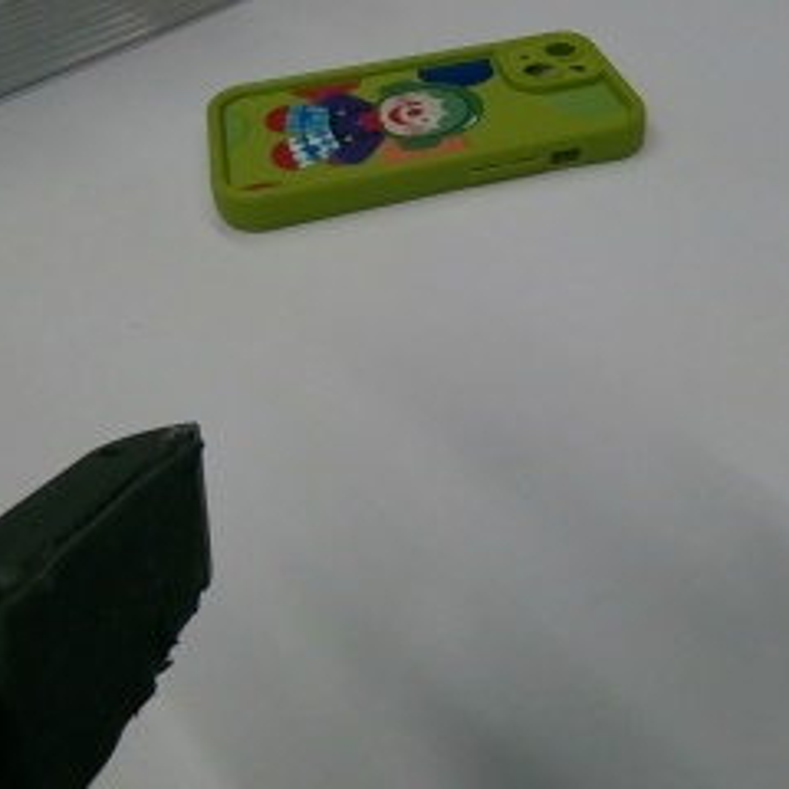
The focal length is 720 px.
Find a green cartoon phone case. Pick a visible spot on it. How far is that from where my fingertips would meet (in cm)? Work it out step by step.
Where the fingertips would meet: at (533, 436), depth ≈ 11.2 cm
Green cartoon phone case: at (340, 139), depth ≈ 24.9 cm
Ahead = object depth - fingertip depth = 24.9 - 11.2 = 13.7 cm
Right of the fingertips ≈ -5.6 cm
Down from the fingertips ≈ -9.6 cm
Straight-line distance = sqrt(ahead^2 + right^2 + down^2) = sqrt(13.7^2 + (-5.6)^2 + (-9.6)^2) = 17.6 cm
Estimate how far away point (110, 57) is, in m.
0.322
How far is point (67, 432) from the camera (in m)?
0.189
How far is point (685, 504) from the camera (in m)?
0.165
